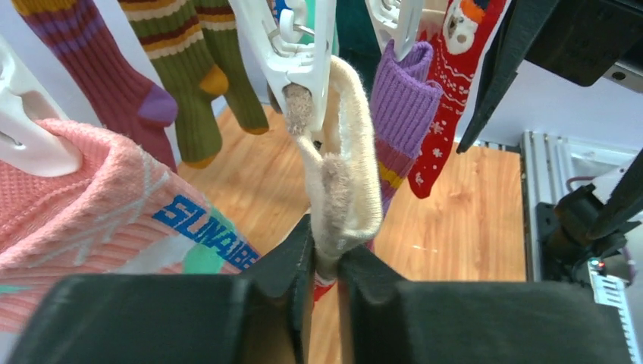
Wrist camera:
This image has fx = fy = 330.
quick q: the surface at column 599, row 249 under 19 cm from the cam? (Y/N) N
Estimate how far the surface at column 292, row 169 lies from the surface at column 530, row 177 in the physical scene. Approximately 0.491 m
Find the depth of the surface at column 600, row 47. Approximately 0.168 m
